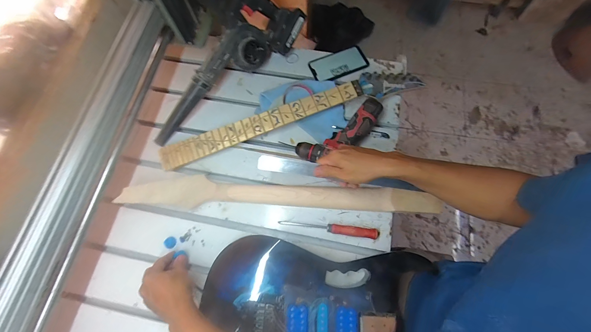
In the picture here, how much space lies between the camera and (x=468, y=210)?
418 mm

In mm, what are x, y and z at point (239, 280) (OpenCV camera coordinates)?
(-111, 224, 493)

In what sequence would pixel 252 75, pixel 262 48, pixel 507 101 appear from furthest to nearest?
pixel 507 101, pixel 252 75, pixel 262 48

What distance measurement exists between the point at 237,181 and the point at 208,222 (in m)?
0.114

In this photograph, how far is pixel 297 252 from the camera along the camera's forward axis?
0.501 metres

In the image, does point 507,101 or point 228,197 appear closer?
point 228,197

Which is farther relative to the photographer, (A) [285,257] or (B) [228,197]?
(B) [228,197]

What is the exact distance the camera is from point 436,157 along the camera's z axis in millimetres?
1461

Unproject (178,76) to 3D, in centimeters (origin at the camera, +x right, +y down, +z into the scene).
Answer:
(-32.4, -25.0, 69.8)

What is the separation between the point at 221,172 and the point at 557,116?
1888 mm

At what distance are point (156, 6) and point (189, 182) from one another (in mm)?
358

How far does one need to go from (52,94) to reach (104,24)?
9.67 inches

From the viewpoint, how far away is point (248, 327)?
460mm

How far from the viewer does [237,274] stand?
49.8cm

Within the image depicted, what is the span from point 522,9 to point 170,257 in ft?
7.643

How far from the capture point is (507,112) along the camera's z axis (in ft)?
4.802

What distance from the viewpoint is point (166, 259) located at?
50.2cm

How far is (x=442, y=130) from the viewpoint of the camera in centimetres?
145.4

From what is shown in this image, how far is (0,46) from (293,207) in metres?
0.800

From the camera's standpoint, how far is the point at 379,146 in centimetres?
61.6

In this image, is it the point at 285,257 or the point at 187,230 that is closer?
the point at 285,257

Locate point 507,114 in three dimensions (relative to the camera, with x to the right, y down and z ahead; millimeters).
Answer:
(1232, -296, 1456)

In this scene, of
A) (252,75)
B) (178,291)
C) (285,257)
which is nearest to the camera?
(178,291)
